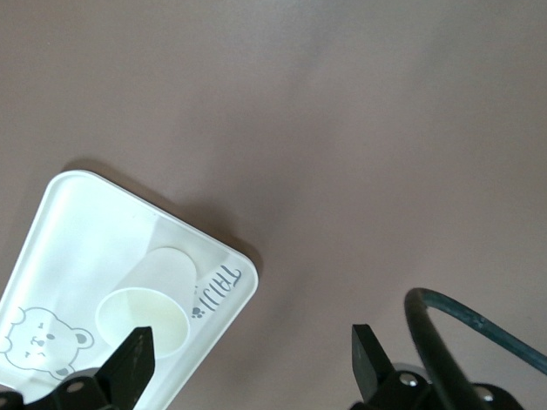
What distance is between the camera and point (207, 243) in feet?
1.111

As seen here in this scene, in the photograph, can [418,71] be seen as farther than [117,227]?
No

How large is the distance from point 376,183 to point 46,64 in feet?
0.992

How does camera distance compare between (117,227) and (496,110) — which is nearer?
(496,110)

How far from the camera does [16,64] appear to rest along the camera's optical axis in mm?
276

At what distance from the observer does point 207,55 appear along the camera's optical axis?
0.900 ft

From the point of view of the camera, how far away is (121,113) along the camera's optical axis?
0.958 ft

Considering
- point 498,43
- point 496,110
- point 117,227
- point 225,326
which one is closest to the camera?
point 498,43

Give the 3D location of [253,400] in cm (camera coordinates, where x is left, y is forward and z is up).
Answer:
(2.5, 43.2, -25.4)

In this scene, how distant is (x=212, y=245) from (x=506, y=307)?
0.333m

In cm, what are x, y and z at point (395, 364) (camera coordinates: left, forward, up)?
(-14.9, 40.6, -19.5)

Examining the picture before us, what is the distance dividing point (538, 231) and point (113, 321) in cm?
42.0

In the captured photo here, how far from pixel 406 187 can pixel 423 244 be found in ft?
0.220

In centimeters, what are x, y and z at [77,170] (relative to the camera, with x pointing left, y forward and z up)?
(17.9, 30.6, 3.2)

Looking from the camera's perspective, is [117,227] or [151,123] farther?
[117,227]

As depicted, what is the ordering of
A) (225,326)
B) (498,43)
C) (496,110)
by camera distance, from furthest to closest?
1. (225,326)
2. (496,110)
3. (498,43)

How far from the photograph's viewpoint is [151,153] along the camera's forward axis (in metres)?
0.306

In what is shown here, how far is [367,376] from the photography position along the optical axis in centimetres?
12.2

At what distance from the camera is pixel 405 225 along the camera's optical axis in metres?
0.334

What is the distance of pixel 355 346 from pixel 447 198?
23.5cm

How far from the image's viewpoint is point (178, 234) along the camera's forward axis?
0.335 m

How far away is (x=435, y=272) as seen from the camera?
355mm

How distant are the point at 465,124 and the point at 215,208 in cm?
24.0
